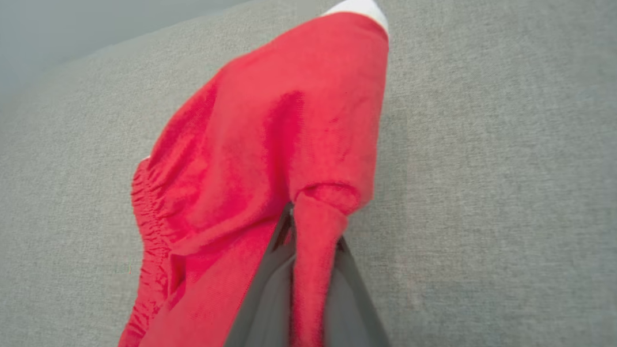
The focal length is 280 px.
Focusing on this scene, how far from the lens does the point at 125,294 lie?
173mm

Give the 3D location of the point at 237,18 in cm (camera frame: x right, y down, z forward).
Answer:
(-5.9, -12.8, 23.2)

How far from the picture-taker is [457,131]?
0.15 metres

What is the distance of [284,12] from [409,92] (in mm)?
120

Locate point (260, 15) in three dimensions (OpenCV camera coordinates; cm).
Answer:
(-3.8, -12.5, 22.4)

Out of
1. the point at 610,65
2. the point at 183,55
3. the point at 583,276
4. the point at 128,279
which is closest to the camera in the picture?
the point at 583,276

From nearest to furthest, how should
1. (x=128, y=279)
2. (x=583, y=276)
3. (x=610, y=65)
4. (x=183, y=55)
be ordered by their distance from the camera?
(x=583, y=276) < (x=610, y=65) < (x=128, y=279) < (x=183, y=55)

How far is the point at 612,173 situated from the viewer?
12.8cm

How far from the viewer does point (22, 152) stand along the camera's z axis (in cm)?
26.1

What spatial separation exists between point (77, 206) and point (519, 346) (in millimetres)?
290

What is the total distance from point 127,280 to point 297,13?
0.22 m

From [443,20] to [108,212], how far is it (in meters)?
0.26

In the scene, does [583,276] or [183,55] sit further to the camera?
[183,55]

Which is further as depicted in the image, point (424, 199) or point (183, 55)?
point (183, 55)

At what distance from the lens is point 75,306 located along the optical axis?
0.18 meters

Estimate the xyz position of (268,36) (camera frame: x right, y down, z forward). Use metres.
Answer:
(-0.030, -0.102, 0.212)

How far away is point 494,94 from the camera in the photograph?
0.502 feet

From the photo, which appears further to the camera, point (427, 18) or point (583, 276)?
point (427, 18)

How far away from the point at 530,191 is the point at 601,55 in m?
0.09

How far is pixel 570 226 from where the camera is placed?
0.13 meters

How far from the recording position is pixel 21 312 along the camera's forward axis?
0.641 ft

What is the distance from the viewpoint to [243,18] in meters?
0.23

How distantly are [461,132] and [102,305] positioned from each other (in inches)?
9.59
